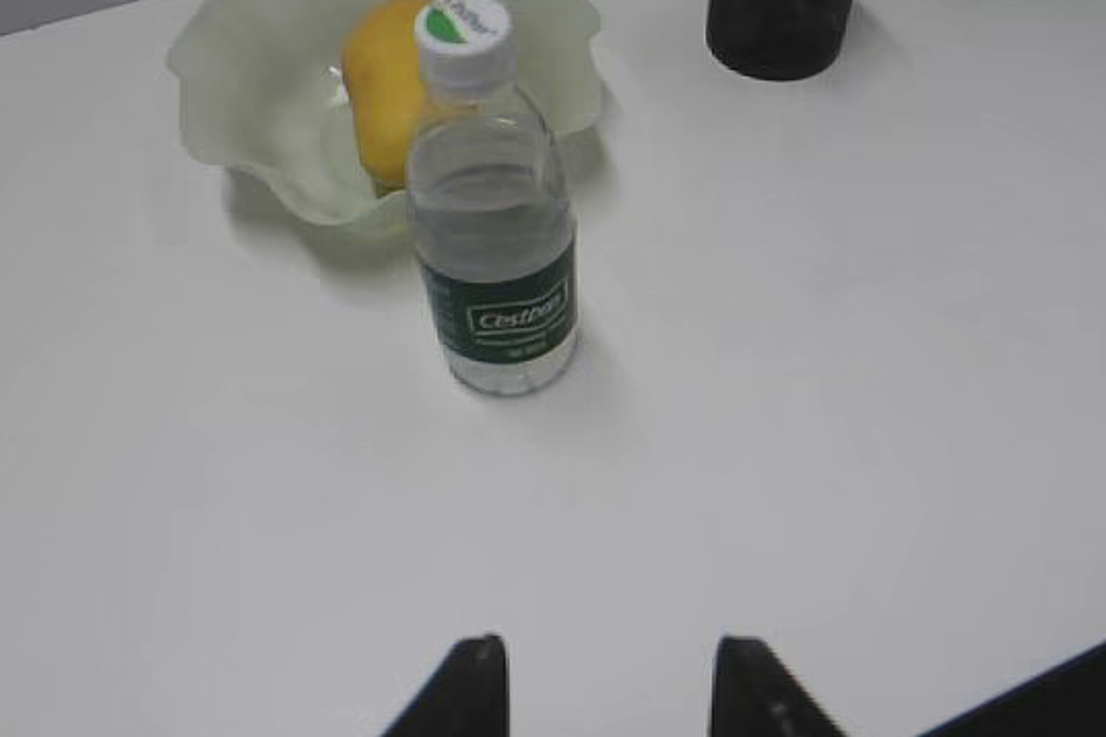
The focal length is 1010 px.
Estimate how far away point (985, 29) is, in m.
0.589
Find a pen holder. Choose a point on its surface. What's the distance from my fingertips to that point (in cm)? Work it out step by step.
Where the fingertips would meet: at (602, 707), depth ~ 12.0 cm
Pen holder: at (781, 23), depth ~ 53.6 cm
Ahead = object depth - fingertip depth = 53.6 - 12.0 = 41.6 cm
Right of the fingertips ~ 10.1 cm
Down from the fingertips ~ -25.0 cm
Distance = sqrt(ahead**2 + right**2 + down**2) = sqrt(41.6**2 + 10.1**2 + (-25.0)**2) = 49.6 cm
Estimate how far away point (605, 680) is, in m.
0.378
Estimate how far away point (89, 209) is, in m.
0.515
